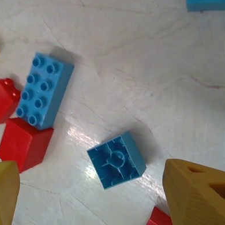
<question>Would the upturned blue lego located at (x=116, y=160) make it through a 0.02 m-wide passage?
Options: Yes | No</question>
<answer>No</answer>
